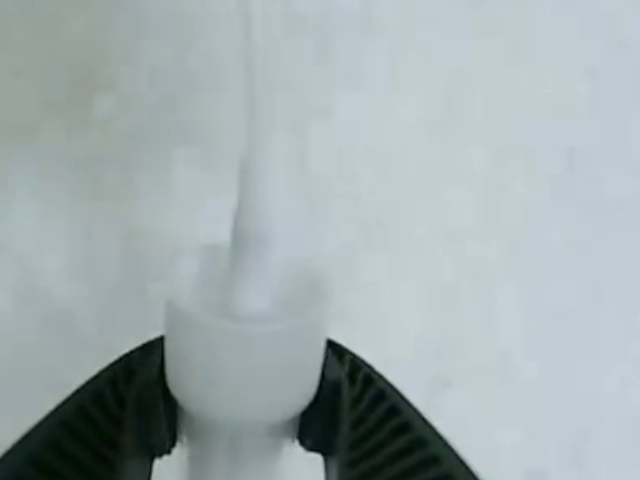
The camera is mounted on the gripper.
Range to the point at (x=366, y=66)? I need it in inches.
6.0 in
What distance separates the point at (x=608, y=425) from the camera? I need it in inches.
7.3 in
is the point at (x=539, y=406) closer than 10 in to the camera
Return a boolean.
true
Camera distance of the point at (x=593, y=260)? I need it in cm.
17.0 cm
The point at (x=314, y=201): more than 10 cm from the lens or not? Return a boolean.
true
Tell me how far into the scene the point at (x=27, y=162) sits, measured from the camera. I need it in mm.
155 mm
